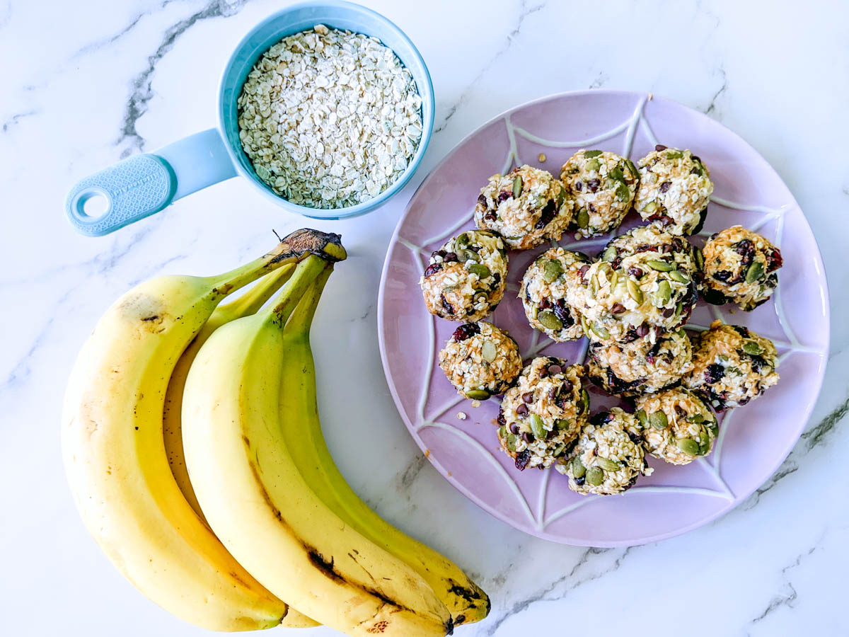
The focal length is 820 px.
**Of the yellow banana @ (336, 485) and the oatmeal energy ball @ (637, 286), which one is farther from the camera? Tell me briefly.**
The yellow banana is further.

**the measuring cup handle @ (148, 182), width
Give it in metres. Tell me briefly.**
Probably around 0.02 meters.

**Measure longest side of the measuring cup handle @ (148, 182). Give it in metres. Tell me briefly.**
About 0.07 meters, I think.

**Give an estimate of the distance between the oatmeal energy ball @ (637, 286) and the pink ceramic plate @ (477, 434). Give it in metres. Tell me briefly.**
0.11 meters or so.

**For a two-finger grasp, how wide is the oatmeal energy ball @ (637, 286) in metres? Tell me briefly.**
Just about 0.05 meters.

